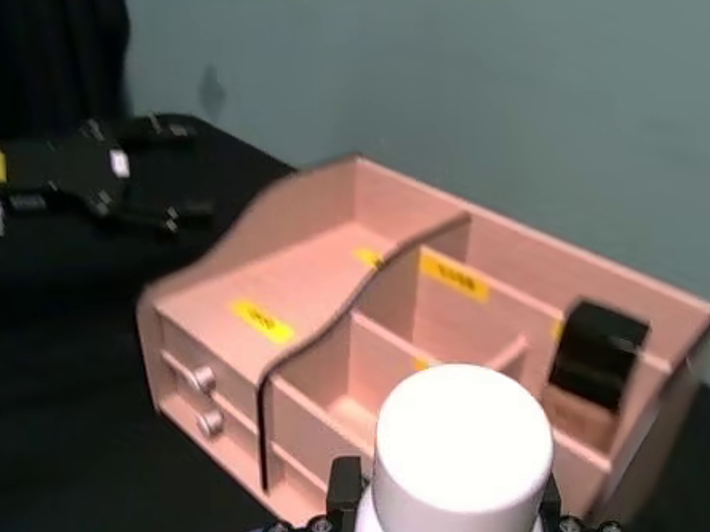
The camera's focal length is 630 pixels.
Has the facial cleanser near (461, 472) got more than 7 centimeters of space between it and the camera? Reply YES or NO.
YES.

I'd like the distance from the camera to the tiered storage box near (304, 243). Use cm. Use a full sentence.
The camera is separated from the tiered storage box near (304, 243) by 46.7 centimeters.

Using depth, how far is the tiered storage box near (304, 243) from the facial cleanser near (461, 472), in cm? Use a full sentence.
A straight line from the tiered storage box near (304, 243) to the facial cleanser near (461, 472) would be 36.4 centimeters long.

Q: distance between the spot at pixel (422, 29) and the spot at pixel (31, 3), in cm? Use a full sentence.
The 3D distance between the spot at pixel (422, 29) and the spot at pixel (31, 3) comes to 65.3 centimeters.

